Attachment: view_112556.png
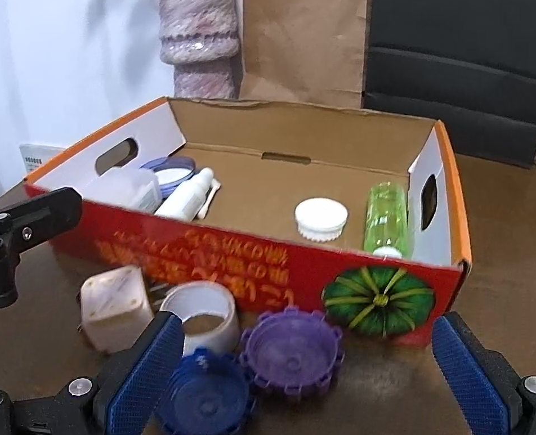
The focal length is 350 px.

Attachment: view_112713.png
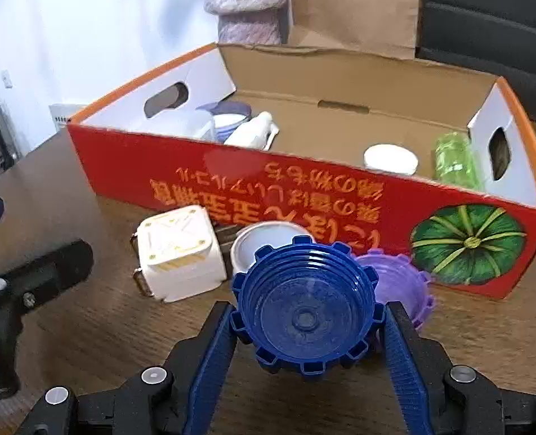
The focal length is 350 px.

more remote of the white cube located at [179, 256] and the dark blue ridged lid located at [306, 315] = the white cube
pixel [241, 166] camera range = 17.8 cm
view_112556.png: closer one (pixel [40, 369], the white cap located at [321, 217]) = pixel [40, 369]
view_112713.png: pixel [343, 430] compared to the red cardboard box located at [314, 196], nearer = pixel [343, 430]
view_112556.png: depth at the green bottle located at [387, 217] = 24.0 cm
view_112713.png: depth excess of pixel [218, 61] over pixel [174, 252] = 20.9 cm
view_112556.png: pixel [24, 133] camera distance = 96.6 cm
